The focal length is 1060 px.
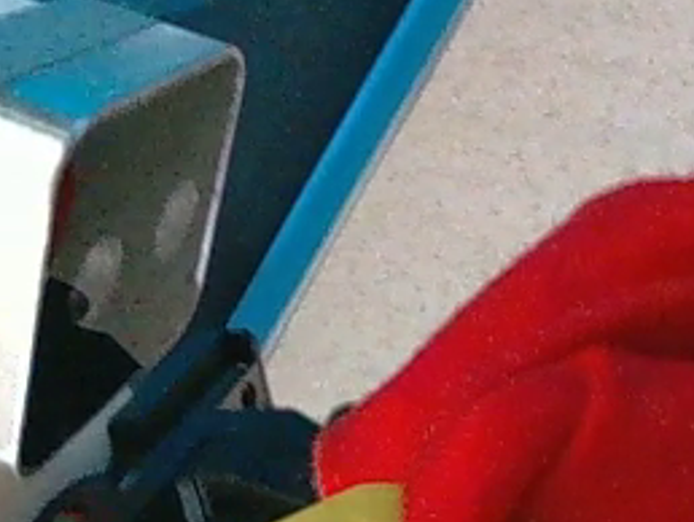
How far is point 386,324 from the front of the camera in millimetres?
628

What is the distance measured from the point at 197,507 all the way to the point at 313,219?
0.615m

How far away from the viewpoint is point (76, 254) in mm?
116

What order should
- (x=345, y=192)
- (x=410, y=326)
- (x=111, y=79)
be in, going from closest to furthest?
(x=111, y=79) → (x=410, y=326) → (x=345, y=192)

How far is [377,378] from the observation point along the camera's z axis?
0.610 m

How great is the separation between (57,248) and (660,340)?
0.201 ft

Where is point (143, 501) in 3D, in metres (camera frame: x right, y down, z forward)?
(-0.027, 0.032, 0.149)

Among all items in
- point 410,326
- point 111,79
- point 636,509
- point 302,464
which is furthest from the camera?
point 410,326

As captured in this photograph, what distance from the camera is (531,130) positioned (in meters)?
0.604

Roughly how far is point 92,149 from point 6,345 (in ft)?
0.078

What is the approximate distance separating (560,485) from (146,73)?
0.066 m

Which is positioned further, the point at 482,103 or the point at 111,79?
the point at 482,103

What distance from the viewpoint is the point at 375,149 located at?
0.738 metres

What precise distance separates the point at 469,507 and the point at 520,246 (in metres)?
0.500

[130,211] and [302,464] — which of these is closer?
[130,211]

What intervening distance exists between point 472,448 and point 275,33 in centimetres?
69.2

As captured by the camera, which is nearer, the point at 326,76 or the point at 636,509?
the point at 636,509

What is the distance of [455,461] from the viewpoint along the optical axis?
0.079 metres

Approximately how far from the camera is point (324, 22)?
76.2 cm

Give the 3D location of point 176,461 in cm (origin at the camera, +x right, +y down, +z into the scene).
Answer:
(-2.4, 2.9, 15.8)

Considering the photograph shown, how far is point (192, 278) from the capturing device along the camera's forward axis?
6.01 inches

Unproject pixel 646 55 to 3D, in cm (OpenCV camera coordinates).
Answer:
(16.3, -11.2, 55.7)

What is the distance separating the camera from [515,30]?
0.659 m
